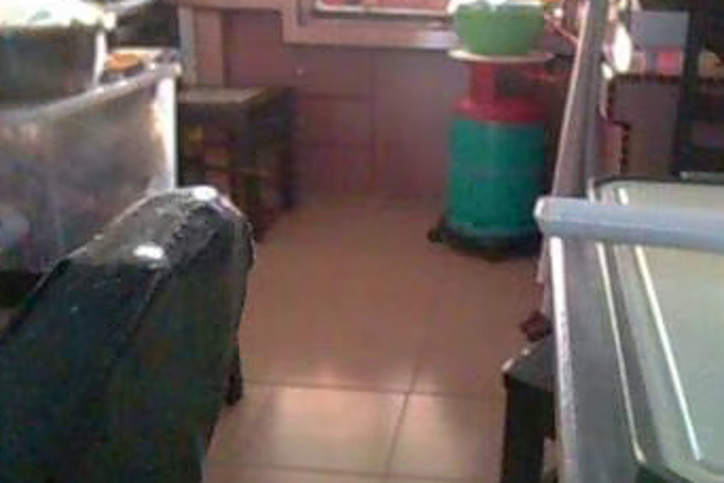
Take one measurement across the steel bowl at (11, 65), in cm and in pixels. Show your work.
Real size ~ 9.6 cm
Edges: (10, 29), (12, 101)
Apparent size = sqrt((12 - 10)**2 + (101 - 29)**2) = 72 px
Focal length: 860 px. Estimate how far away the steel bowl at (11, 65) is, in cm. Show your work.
Depth = focal length * real size / apparent size = 860 * 9.6 / 72 = 114.7 cm
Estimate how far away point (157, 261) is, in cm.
7.4
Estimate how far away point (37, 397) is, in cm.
6.1
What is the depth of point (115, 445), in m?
0.07
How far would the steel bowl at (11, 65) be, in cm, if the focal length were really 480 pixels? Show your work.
Depth = focal length * real size / apparent size = 480 * 9.6 / 72 = 64.0 cm
